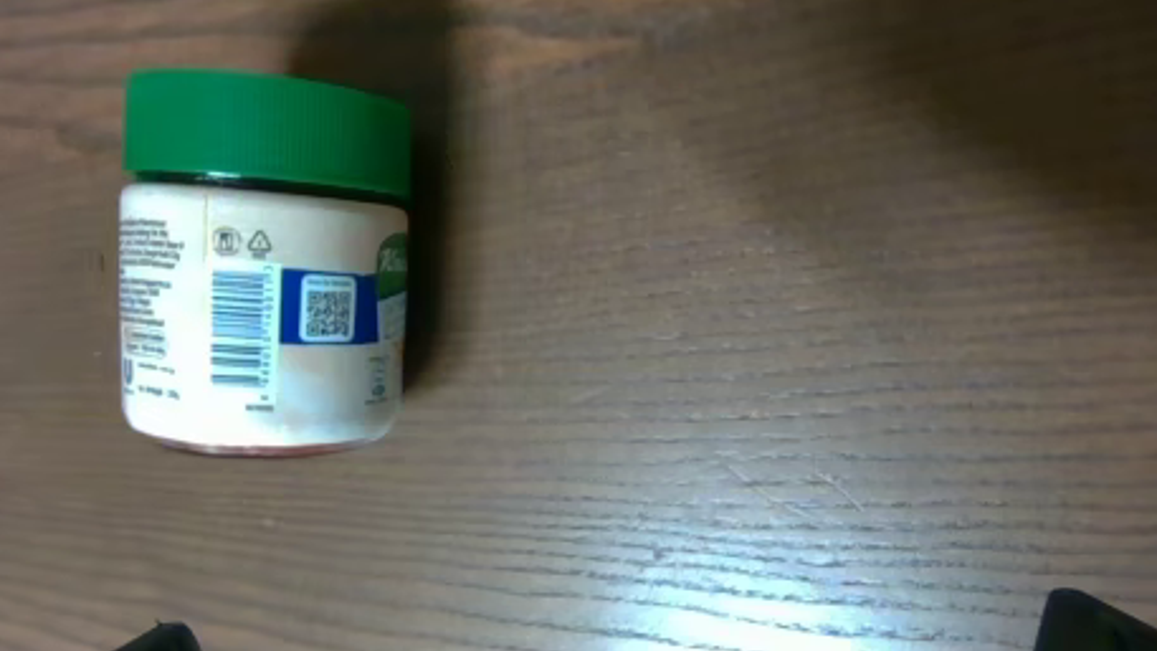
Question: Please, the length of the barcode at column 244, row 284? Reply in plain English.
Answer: Measured end to end, the barcode at column 244, row 284 is approximately 2.5 cm.

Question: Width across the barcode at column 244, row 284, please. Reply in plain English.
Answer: The barcode at column 244, row 284 has a width of 1.2 cm.

